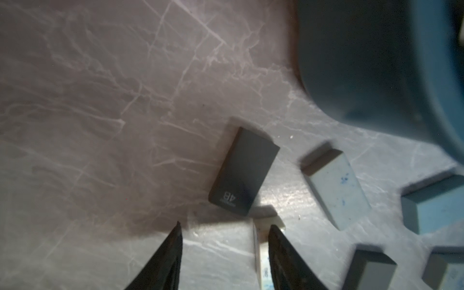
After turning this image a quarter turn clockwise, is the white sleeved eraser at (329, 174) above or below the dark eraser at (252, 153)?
Below

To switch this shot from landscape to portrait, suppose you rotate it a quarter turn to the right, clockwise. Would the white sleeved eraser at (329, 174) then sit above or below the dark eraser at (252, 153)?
Below

